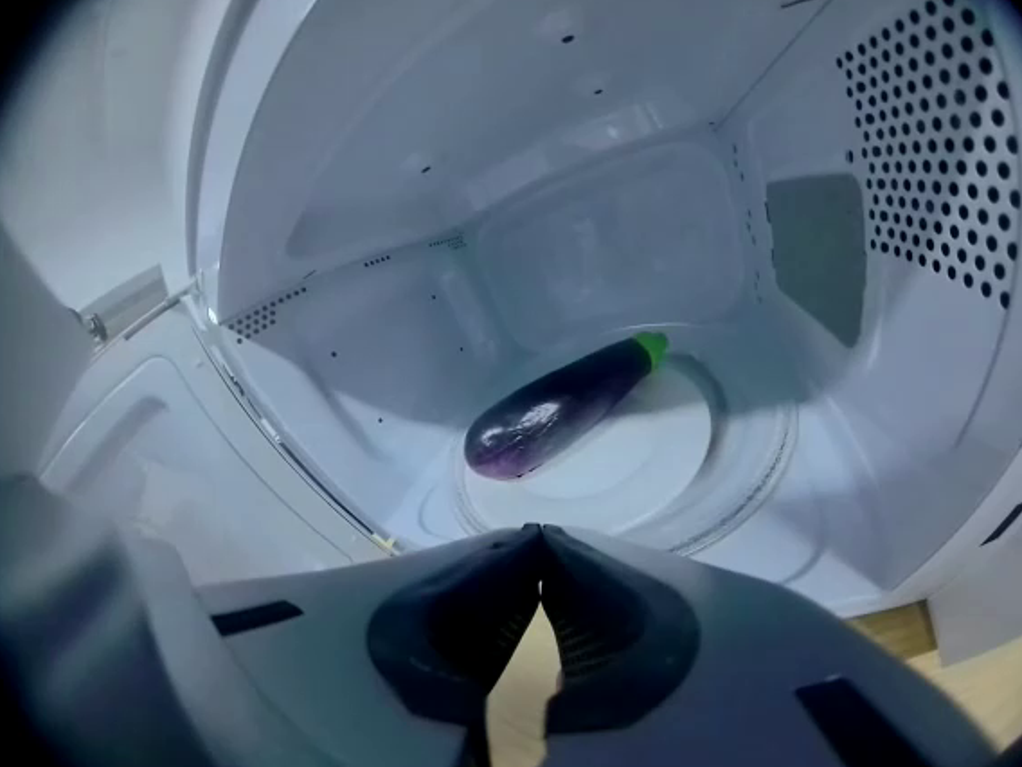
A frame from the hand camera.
Input: The glossy purple eggplant width?
Output: 4.4 centimeters
Input: Tell me the distance from the viewpoint to the glossy purple eggplant.
Output: 16.0 centimeters
